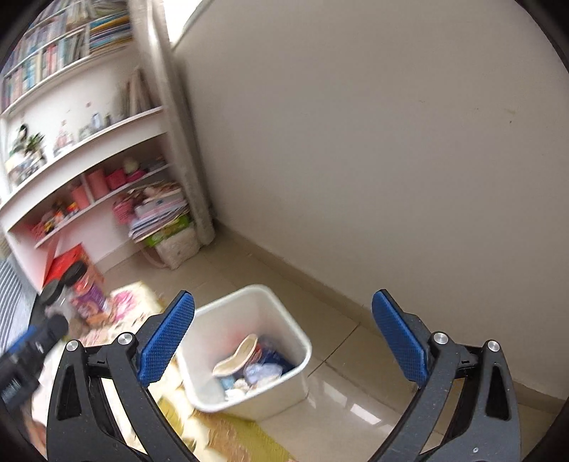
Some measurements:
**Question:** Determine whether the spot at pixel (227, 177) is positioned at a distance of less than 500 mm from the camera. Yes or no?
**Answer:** no

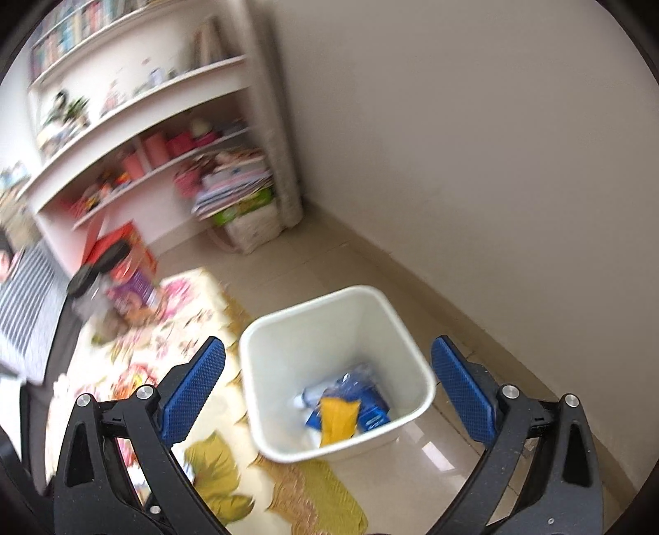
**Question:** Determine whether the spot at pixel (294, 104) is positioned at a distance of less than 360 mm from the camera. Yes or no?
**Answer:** no

